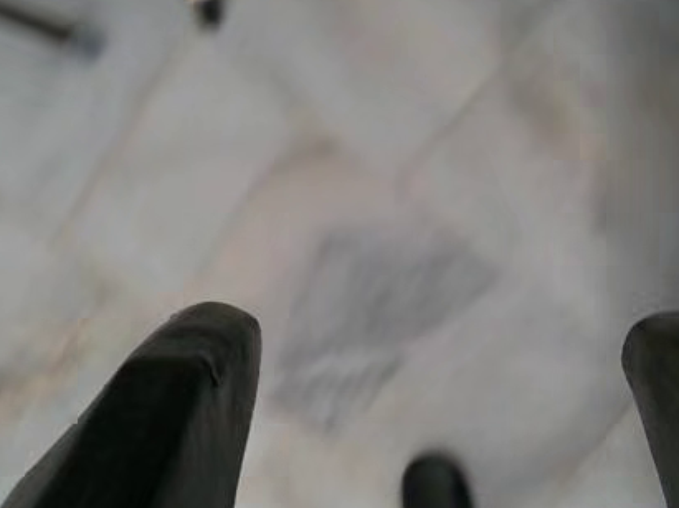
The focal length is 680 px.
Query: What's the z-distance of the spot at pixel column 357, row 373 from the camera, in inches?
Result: 25.9 in
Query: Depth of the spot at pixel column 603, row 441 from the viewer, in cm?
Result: 61.5 cm
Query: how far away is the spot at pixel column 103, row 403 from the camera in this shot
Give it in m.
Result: 0.071 m
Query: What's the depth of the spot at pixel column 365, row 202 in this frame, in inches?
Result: 26.9 in
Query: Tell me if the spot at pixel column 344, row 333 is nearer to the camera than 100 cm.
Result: Yes
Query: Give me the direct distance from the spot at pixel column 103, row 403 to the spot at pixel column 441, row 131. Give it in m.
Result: 0.644 m
